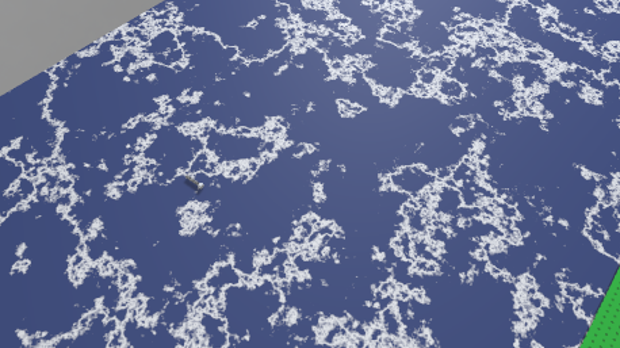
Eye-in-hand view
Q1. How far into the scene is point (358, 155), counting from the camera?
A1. From the lens, point (358, 155) is about 420 mm away.

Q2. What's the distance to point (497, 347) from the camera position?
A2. The distance between the lens and point (497, 347) is 326 mm.

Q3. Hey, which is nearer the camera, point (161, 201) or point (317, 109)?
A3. Between point (161, 201) and point (317, 109), the one more in the foreground is point (161, 201).

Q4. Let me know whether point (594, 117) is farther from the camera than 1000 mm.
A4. No

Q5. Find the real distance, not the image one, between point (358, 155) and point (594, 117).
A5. Going straight from point (358, 155) to point (594, 117) covers 254 mm.

